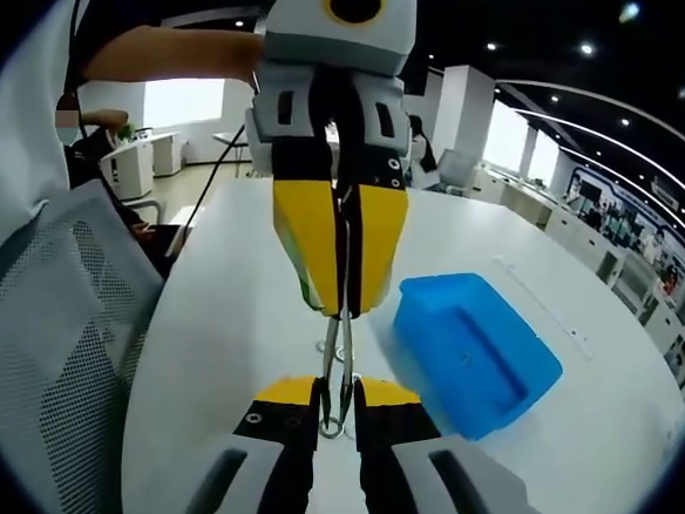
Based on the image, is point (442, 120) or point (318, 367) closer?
point (318, 367)

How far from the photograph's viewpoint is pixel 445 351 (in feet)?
0.59

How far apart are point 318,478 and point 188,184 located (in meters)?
3.67

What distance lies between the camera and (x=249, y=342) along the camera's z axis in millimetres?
212

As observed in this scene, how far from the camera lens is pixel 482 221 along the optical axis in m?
0.68

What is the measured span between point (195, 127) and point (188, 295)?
4603 millimetres

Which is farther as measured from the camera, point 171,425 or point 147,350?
point 147,350

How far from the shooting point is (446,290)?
0.27m

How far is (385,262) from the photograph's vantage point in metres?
0.09

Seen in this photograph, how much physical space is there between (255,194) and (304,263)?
543 millimetres

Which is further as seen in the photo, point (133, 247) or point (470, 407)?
point (133, 247)

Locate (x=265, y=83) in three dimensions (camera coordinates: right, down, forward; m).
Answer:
(-0.037, -0.086, 0.096)

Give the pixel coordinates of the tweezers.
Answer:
(338, 352)

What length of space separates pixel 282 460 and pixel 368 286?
0.06 m

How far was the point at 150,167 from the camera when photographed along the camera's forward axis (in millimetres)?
2509

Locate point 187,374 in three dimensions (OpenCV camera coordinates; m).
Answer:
(-0.133, 0.099, 0.164)

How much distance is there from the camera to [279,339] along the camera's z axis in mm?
221

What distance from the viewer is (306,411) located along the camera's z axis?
7.2 centimetres
